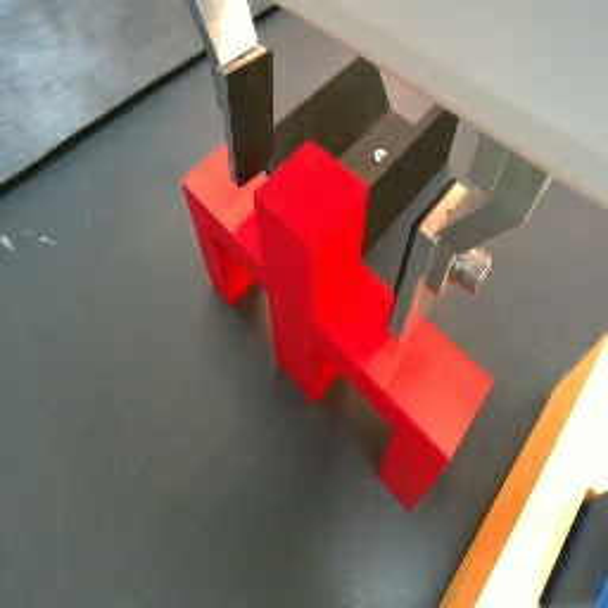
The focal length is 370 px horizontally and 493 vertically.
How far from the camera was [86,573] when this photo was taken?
17.5cm

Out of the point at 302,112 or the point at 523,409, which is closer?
the point at 523,409

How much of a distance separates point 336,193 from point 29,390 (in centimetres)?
20.2

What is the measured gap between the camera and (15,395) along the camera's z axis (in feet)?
0.710

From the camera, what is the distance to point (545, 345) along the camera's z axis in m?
0.216

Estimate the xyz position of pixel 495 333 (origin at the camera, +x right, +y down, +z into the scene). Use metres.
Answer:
(0.118, 0.012, 0.221)

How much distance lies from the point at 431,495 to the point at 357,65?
0.766 feet

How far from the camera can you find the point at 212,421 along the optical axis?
20.5 centimetres

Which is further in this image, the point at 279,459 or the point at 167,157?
the point at 167,157

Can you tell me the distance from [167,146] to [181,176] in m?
0.034

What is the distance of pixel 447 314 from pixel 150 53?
0.303m

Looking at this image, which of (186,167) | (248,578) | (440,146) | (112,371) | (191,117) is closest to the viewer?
(248,578)

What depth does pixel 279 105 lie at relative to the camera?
32.5 cm

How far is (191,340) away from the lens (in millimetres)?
228

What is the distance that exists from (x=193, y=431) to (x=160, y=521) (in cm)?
3.7

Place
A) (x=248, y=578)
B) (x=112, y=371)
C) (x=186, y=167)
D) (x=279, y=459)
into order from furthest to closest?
(x=186, y=167), (x=112, y=371), (x=279, y=459), (x=248, y=578)

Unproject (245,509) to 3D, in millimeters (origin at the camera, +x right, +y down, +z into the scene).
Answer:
(-25, 76, 185)

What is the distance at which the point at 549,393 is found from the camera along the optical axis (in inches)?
8.03

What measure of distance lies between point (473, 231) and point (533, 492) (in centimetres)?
8.0

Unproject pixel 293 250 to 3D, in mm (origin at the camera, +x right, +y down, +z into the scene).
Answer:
(-1, -15, 136)

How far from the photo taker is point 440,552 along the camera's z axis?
0.568ft

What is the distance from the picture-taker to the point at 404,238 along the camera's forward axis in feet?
0.836

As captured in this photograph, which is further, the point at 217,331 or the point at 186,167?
the point at 186,167
